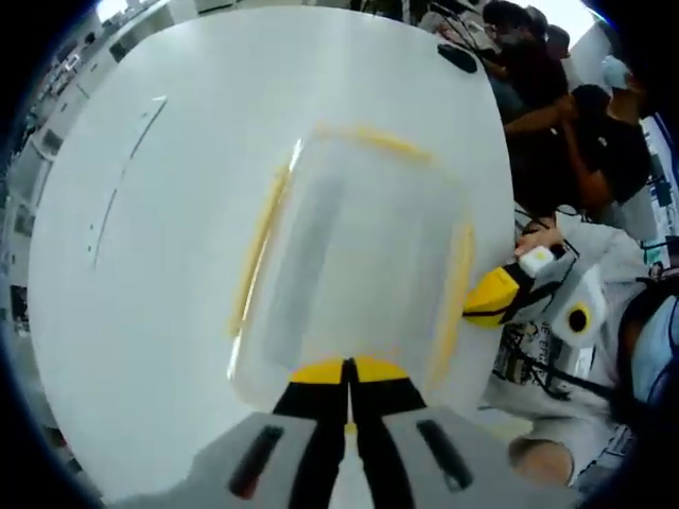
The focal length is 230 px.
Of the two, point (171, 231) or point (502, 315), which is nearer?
point (502, 315)

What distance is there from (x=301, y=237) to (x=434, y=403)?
0.738 ft

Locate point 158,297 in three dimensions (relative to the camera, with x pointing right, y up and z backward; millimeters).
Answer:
(-197, -47, -174)

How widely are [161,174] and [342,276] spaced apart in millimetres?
250

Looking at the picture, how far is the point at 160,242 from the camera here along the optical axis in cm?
18.3

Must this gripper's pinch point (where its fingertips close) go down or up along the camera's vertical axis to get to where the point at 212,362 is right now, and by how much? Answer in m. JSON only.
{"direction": "down", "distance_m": 0.056}

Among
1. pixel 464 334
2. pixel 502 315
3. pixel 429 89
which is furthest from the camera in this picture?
pixel 429 89

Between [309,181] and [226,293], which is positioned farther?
[309,181]

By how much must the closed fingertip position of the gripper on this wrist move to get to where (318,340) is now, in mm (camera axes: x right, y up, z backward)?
(-20, -27, -64)

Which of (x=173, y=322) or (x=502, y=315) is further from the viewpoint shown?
(x=173, y=322)

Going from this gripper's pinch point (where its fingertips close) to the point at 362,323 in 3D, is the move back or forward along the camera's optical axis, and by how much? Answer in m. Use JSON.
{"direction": "forward", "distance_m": 0.070}

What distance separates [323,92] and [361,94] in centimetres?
4.9

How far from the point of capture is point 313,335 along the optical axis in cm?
18.8

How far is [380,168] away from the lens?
220 millimetres

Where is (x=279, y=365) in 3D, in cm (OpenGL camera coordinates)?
(-5.8, -10.2, -18.0)

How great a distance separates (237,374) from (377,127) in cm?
30.2

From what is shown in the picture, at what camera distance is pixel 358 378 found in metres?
0.080

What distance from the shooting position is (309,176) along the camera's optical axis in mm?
210

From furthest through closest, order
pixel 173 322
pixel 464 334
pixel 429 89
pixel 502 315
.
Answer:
1. pixel 429 89
2. pixel 464 334
3. pixel 173 322
4. pixel 502 315

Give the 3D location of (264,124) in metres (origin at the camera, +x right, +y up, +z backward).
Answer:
(-0.091, 0.148, -0.215)

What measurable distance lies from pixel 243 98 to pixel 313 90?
3.68 inches

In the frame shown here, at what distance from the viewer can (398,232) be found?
21.1 centimetres

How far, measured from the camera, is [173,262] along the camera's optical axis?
182 millimetres

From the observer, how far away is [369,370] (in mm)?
87

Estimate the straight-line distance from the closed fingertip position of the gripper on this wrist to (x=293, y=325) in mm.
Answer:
77

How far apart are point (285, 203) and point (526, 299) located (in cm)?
23.8

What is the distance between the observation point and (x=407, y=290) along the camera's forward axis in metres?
0.204
